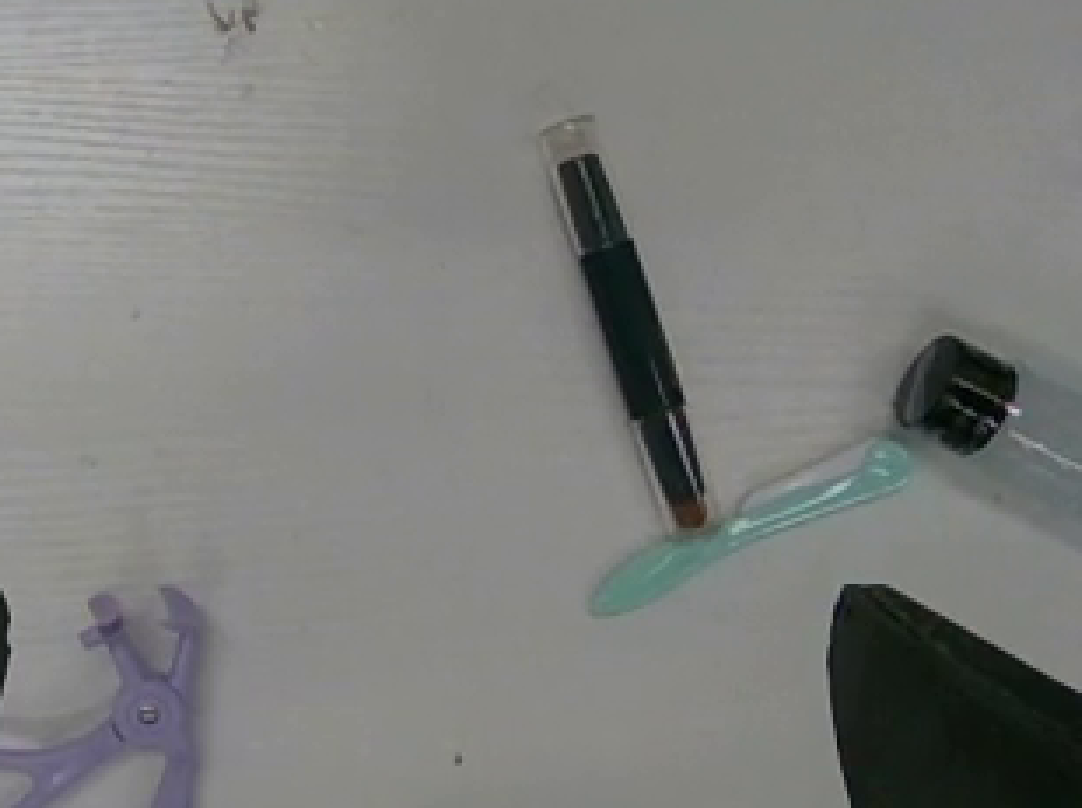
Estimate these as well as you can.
Operator: What's the actual width across the black cap seen at [957, 393] (centimeters)? Round it. Leave out the unit.
Robot: 3
Operator: What distance separates the black cap seen at [957, 393] from the camera (centimeters)? Round it. Leave out the unit.
Robot: 38
